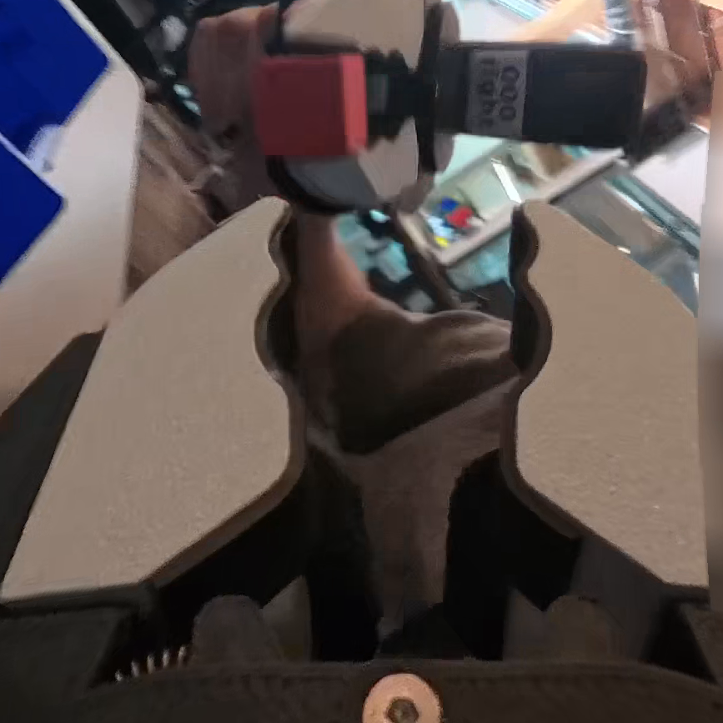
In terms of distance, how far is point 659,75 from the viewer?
4444 millimetres

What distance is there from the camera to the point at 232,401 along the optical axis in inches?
3.33

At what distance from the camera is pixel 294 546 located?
0.078 metres

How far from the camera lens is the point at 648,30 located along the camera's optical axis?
4.103m

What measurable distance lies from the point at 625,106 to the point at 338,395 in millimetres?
288

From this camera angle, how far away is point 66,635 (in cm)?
6.5

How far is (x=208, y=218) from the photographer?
334.5 centimetres

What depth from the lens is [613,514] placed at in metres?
0.070

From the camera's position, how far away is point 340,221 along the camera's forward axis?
3672 millimetres

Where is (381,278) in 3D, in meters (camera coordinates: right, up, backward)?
(0.119, 0.474, -3.592)

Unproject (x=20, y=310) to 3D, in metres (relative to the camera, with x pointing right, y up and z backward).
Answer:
(-0.192, 0.033, -0.396)

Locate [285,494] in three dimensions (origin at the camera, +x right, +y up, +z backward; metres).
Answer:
(-0.008, -0.013, -0.074)

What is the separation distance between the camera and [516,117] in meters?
0.286
